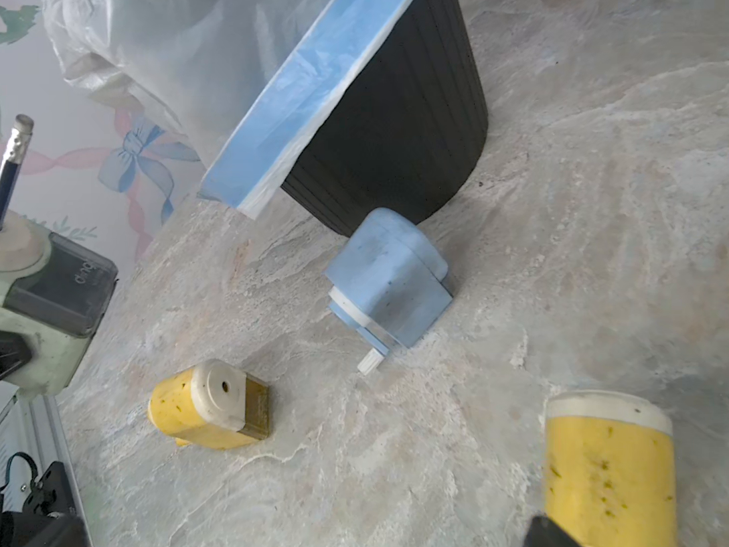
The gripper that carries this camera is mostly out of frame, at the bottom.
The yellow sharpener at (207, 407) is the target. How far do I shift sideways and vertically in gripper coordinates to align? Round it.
It's 8 centimeters to the left and 14 centimeters down.
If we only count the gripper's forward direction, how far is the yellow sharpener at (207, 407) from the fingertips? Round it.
Approximately 20 centimeters.
